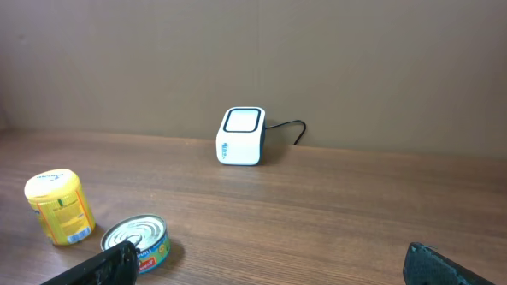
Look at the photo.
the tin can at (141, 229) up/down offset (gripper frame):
0.16 metres down.
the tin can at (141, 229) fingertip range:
0.31 metres.
